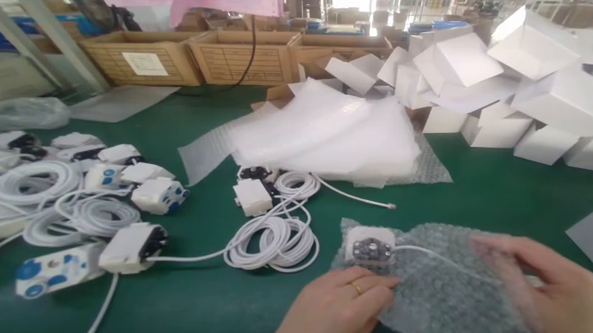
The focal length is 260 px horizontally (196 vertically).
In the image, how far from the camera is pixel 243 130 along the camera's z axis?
53.9 centimetres

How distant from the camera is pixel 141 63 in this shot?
0.860 meters

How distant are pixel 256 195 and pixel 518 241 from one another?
1.141 ft

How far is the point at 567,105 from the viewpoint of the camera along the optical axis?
1.021ft

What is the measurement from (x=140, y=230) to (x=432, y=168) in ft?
1.577

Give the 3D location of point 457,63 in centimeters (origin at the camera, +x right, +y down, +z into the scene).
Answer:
(25.8, -21.9, 34.9)

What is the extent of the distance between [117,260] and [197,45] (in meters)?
0.791

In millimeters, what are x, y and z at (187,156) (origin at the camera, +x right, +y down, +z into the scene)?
(-214, -35, 596)

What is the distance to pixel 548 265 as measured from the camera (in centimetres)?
20.9

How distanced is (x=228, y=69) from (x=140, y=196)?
64.4 centimetres

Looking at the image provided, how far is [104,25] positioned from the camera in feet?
4.107

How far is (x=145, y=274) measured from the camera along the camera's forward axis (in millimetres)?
435

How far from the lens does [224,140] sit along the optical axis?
21.20 inches

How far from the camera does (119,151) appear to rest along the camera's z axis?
551 millimetres

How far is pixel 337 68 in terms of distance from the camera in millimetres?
618

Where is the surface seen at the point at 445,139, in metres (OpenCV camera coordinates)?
(0.358, -0.082, 0.568)
